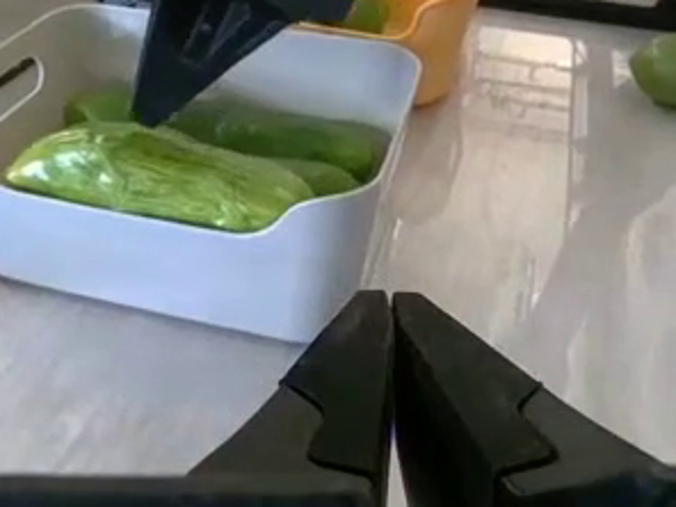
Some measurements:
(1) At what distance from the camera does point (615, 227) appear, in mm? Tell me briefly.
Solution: From the lens, point (615, 227) is about 385 mm away.
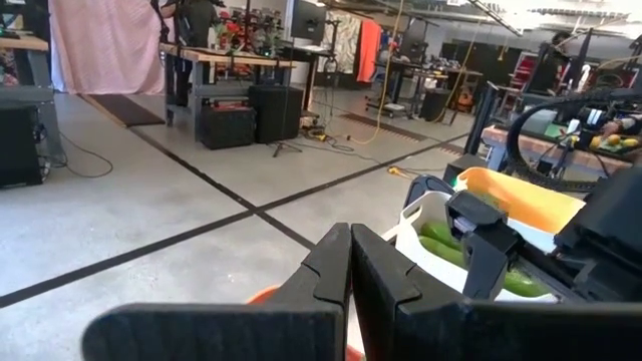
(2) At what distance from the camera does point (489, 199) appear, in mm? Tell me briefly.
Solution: From the lens, point (489, 199) is about 631 mm away.
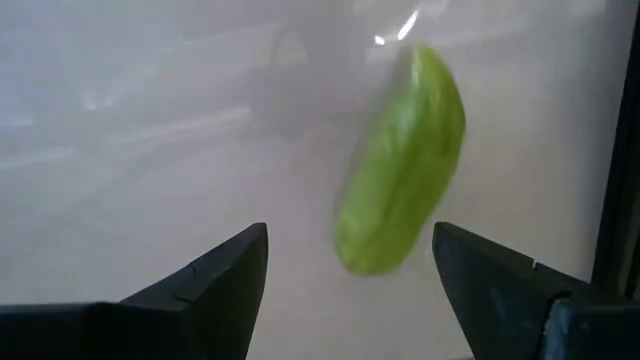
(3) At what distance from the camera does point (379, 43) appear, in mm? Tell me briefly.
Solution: From the lens, point (379, 43) is about 172 mm away.
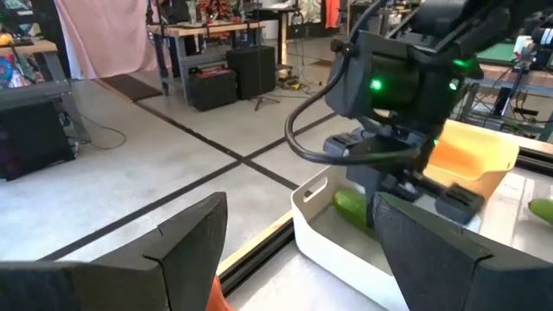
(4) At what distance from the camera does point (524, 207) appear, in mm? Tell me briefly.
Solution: From the lens, point (524, 207) is about 455 mm away.
